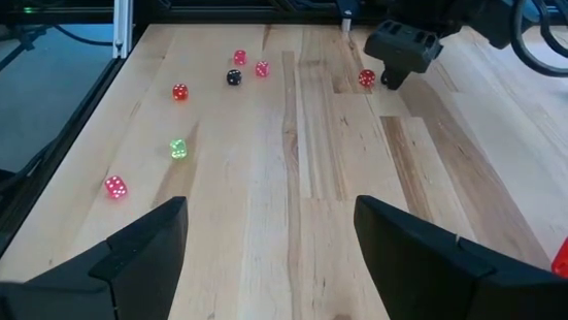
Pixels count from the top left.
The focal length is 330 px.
The red die located at (x=115, y=186) would linger in the frame longest under a pan in which direction, left or right? left
Going to the red die located at (x=115, y=186) and then back again, does the gripper move rightward first, in the camera's view? no
